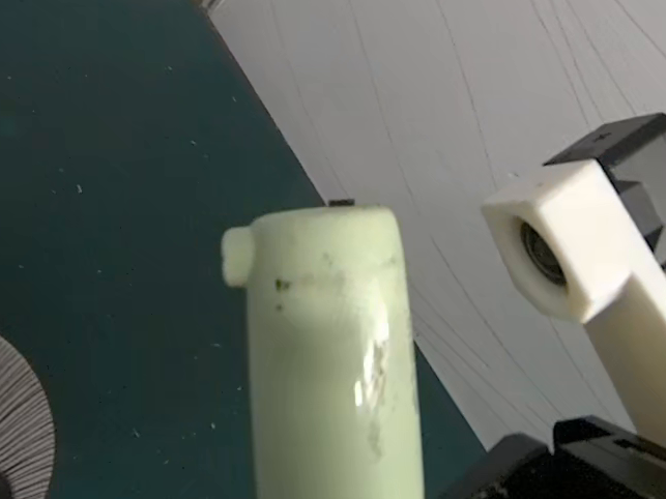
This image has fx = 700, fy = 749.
[INFO] the spot at (451, 211) distance to camera: 71.5 cm
[INFO] distant one of the plug at pixel (321, 236), the spot at (638, 496): The spot at (638, 496)
[INFO] depth at the spot at (192, 116): 63.4 cm
